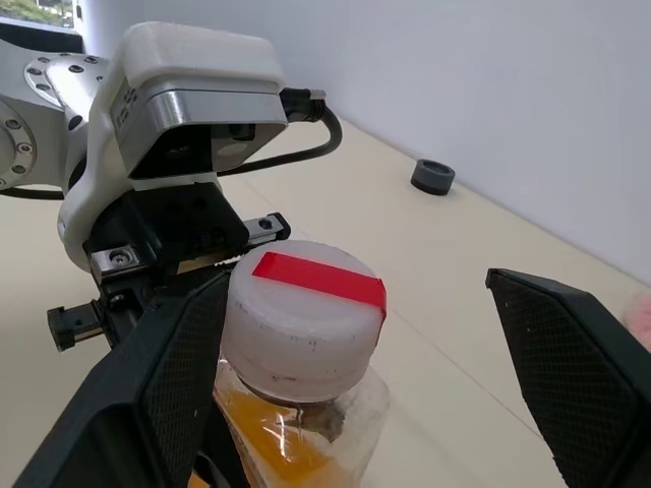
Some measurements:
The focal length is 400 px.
Operator: What margin of depth does pixel <246, 456> have over pixel <526, 324>?
A: 1.9 in
B: 0.5 in
C: 0.2 in
D: 0.9 in
Robot: D
Operator: Compare pixel <239, 85> with pixel <189, 193>: which one is closer to the camera?
A: pixel <239, 85>
B: pixel <189, 193>
Robot: A
Operator: Which one is deeper in the image, pixel <82, 140> or pixel <583, 473>?
A: pixel <583, 473>
B: pixel <82, 140>
Robot: B
Operator: How much distance separates the camera from pixel <138, 178>?
A: 0.8 in
B: 5.3 in
C: 2.8 in
D: 1.4 in
Robot: B
Operator: how far away is pixel <526, 324> from pixel <239, 85>
A: 1.9 in
B: 1.0 in
C: 6.9 in
D: 3.7 in
Robot: D
Operator: how far apart pixel <246, 456> and pixel <583, 473>
A: 6.9 in
B: 3.2 in
C: 1.5 in
D: 0.7 in
Robot: B
